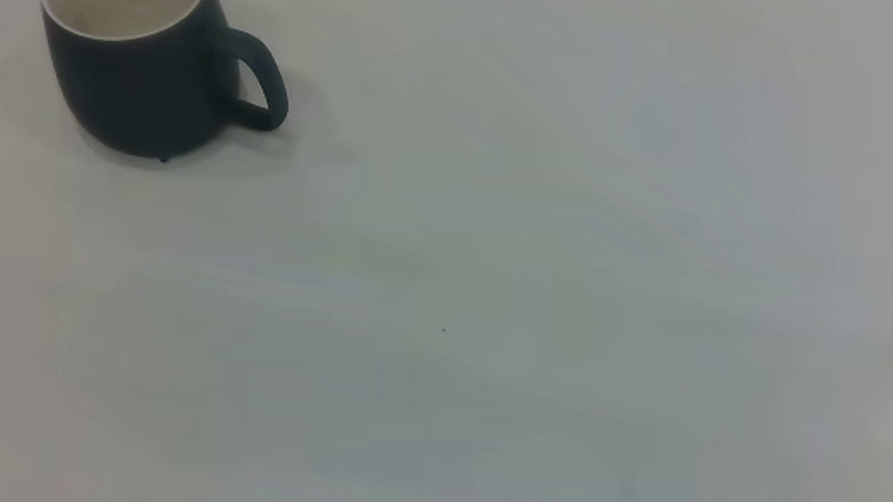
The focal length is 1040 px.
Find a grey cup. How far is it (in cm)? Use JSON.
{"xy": [144, 50], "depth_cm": 50.1}
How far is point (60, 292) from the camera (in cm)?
53.7
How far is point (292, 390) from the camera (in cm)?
51.3
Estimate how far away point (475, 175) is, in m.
0.58
